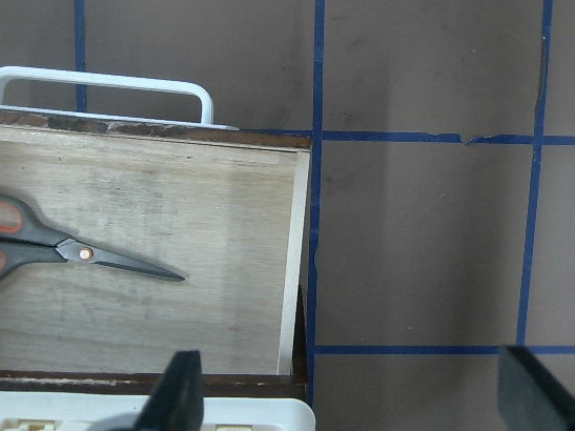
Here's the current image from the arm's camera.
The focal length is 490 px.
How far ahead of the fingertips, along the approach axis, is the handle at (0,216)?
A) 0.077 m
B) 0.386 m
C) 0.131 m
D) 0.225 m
D
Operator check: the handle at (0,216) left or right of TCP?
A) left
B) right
A
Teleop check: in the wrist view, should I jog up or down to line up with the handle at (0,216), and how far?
0.008 m up
